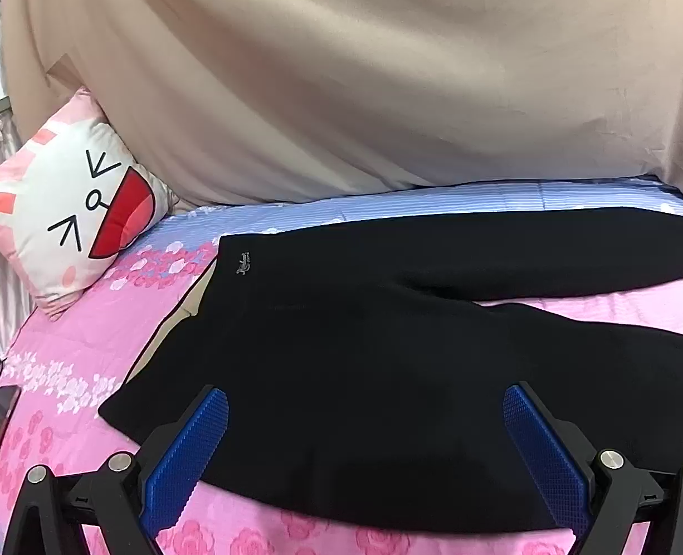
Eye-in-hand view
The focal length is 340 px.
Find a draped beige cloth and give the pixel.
393,57

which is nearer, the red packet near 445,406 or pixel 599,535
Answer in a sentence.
I can't find the red packet in this picture.

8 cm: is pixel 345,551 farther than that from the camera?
Yes.

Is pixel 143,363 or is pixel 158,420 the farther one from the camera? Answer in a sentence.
That would be pixel 143,363.

